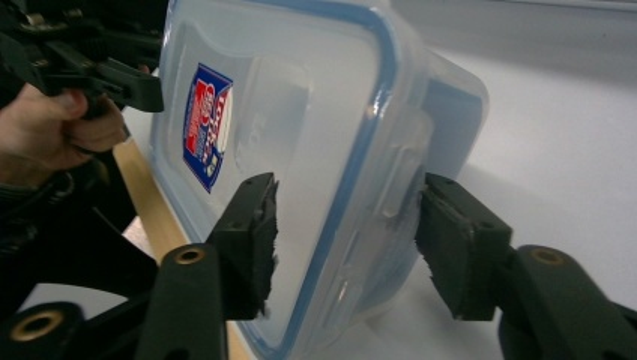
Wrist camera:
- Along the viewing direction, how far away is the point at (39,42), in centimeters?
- Approximately 20.9cm.
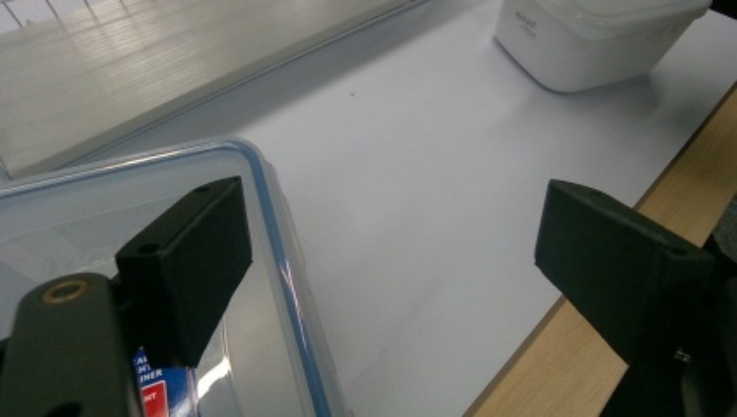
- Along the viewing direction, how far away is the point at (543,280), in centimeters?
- Approximately 21.1cm.
